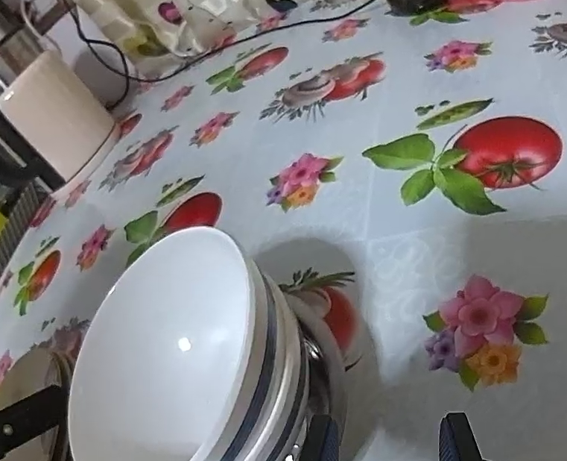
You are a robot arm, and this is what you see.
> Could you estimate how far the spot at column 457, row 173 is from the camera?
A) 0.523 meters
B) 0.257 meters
B
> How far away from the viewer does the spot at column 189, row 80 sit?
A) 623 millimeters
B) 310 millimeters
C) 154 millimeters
A
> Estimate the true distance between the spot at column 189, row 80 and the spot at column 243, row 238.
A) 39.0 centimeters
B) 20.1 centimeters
A
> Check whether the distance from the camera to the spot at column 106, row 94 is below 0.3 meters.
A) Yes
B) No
B
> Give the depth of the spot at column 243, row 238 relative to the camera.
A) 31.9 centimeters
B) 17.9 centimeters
A
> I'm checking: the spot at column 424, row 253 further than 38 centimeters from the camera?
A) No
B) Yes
A
